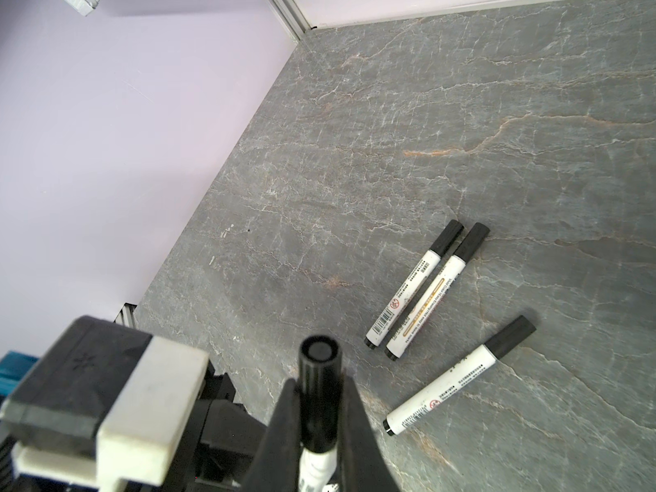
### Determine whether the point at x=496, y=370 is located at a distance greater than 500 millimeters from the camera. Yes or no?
no

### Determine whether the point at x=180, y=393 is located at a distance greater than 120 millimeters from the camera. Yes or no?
no

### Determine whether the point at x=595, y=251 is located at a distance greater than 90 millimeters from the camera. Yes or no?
yes

